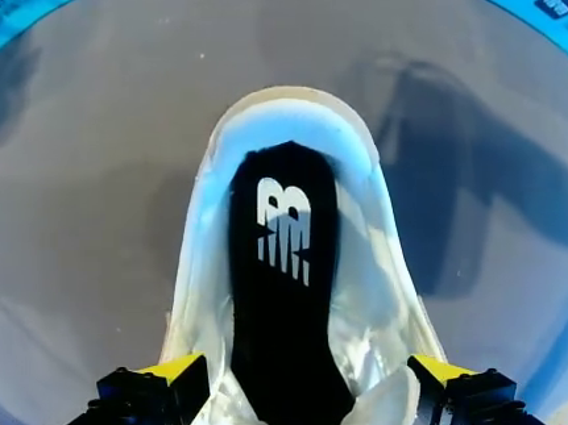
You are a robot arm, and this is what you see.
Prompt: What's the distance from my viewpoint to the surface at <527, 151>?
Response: 201 mm

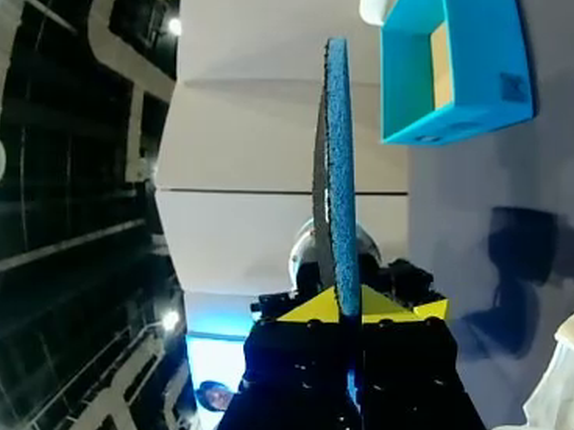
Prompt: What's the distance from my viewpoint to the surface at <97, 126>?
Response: 4279 mm

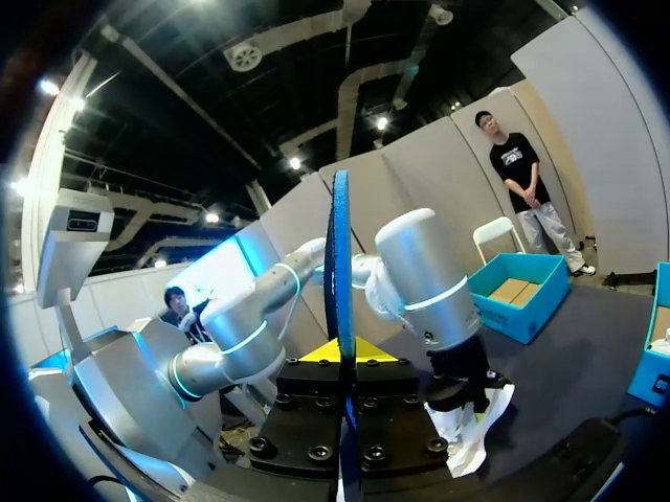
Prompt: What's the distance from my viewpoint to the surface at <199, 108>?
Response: 2571 mm

